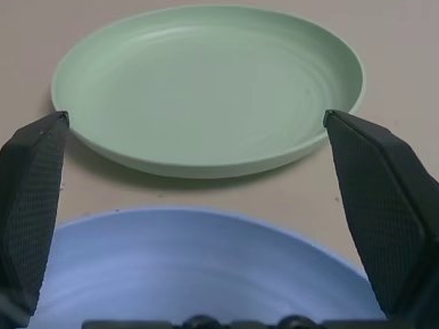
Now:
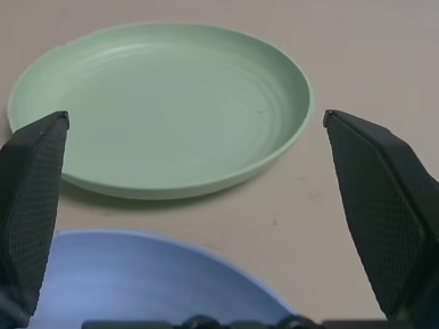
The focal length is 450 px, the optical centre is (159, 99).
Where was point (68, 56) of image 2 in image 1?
[106, 42]
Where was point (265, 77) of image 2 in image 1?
[309, 56]
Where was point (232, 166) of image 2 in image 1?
[285, 144]
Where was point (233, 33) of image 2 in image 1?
[273, 14]
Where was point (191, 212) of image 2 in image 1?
[247, 190]
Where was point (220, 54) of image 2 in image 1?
[259, 35]
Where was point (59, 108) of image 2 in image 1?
[101, 93]
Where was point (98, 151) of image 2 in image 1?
[145, 134]
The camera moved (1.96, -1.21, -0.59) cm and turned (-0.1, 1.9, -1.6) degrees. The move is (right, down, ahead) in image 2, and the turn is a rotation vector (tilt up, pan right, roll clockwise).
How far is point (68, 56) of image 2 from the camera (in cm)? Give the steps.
Match in image 1: (106, 42)
Lens distortion: small
Corrected for the turn = (106, 42) rotated by (0.1, -1.9, 1.6) degrees = (92, 39)
Parallax in x = 92 - 68 = 24 px
Pixels from centre = 92 - 159 = -67 px
Depth = (focal length * move right - pixels from centre * move ahead) / parallax = (450 * 1.96 - (-67) * (-0.59)) / 24 = (882 - 39.53) / 24 = 842.47 / 24 = 35.1 cm
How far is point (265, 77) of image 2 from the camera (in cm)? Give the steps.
Match in image 1: (309, 56)
Lens distortion: small
Corrected for the turn = (309, 56) rotated by (0.1, -1.9, 1.6) degrees = (294, 60)
Parallax in x = 294 - 265 = 29 px
Pixels from centre = 294 - 159 = 135 px
Depth = (focal length * move right - pixels from centre * move ahead) / parallax = (450 * 1.96 - 135 * (-0.59)) / 29 = (882 - (-79.65)) / 29 = 961.65 / 29 = 33.2 cm
